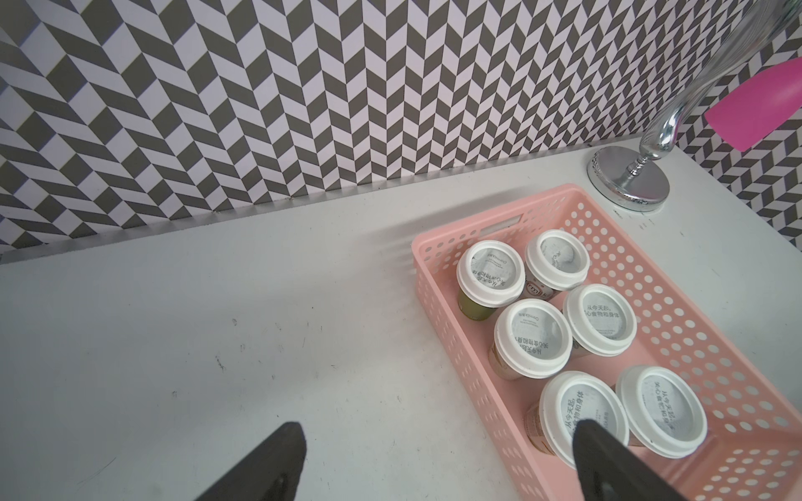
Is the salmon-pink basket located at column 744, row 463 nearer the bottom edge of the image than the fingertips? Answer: Yes.
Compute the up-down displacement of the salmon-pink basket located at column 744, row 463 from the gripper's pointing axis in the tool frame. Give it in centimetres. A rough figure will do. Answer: 20 cm down.
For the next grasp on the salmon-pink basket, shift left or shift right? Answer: Right.
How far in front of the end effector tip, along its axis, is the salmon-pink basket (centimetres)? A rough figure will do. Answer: 10 cm.
